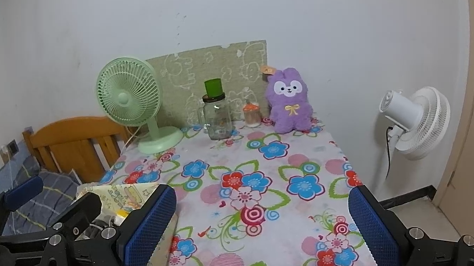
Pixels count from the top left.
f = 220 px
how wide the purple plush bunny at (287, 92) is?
about 123 millimeters
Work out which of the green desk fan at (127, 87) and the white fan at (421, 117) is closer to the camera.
the green desk fan
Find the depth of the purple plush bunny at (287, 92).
about 670 millimeters
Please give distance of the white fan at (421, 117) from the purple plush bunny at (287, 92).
about 490 millimeters
